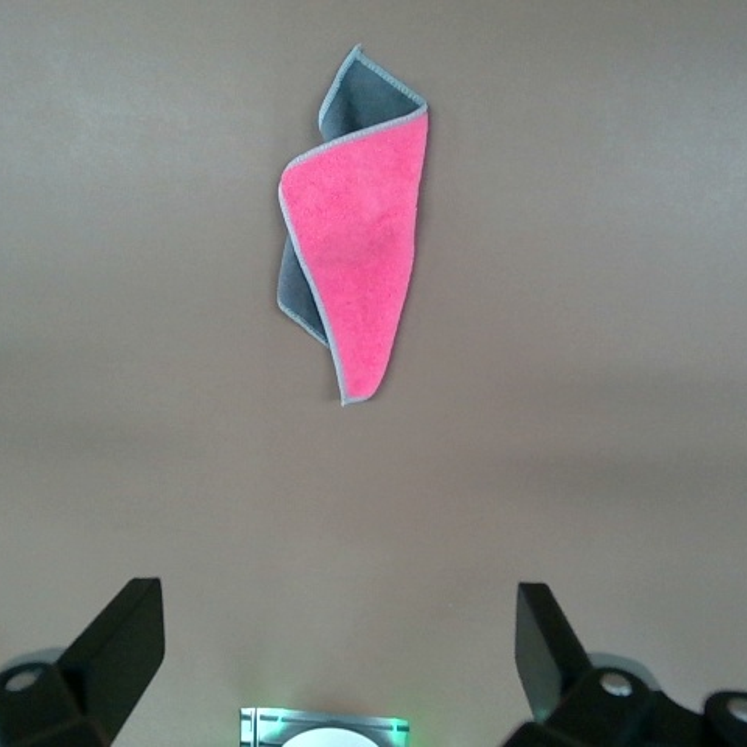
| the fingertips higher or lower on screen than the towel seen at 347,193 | lower |
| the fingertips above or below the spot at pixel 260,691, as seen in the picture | above |
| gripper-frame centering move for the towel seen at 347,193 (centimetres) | 1.9 left, then 17.6 up |
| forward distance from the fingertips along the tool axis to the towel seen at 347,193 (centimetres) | 39.0 |
